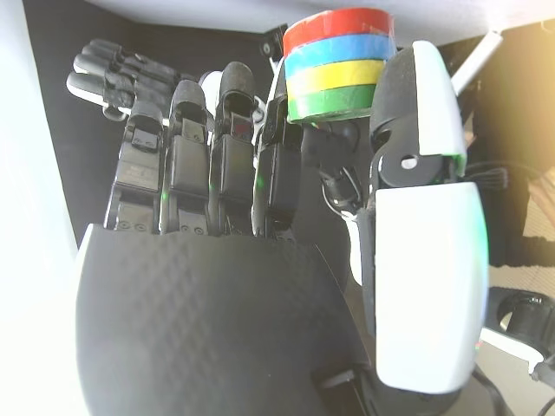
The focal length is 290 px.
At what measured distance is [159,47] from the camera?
55.7cm

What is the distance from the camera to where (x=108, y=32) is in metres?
0.475

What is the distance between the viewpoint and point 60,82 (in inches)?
15.75
